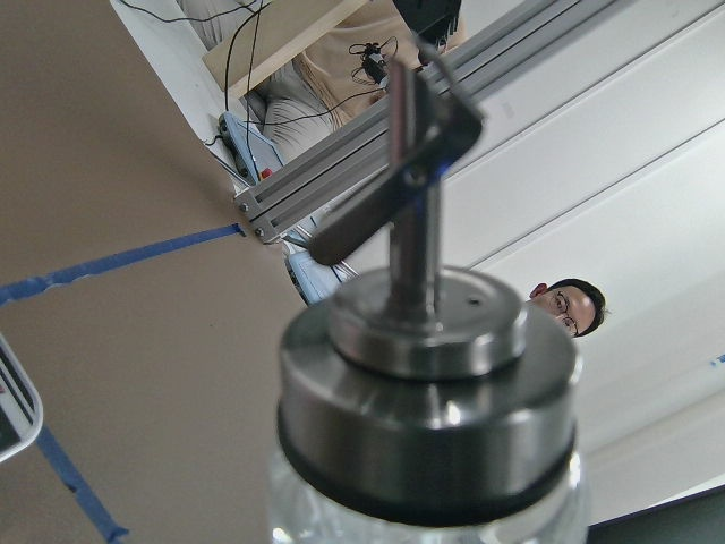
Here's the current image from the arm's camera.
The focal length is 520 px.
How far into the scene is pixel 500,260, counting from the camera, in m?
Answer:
2.502 m
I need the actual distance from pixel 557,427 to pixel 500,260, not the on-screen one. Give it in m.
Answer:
2.412 m
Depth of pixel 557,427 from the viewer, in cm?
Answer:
16.5 cm
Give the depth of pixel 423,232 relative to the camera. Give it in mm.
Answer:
167 mm
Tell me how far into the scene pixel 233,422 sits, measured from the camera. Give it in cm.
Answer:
38.3 cm
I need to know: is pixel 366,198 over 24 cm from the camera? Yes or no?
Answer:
no
